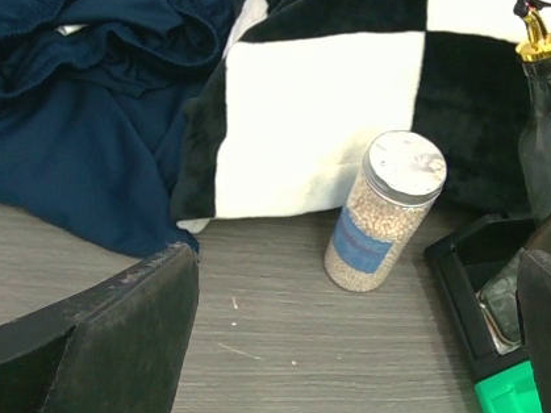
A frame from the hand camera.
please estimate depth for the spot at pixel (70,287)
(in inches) The depth is 18.1 in.
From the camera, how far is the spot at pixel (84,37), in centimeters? About 54.7 cm.
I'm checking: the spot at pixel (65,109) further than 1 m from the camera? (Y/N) N.
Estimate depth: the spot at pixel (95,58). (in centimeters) Looks like 54.7 cm.
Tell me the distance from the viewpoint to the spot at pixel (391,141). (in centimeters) The camera is 38.8 cm from the spot at pixel (391,141).
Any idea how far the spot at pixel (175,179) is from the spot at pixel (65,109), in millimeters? I'd say 131 mm.
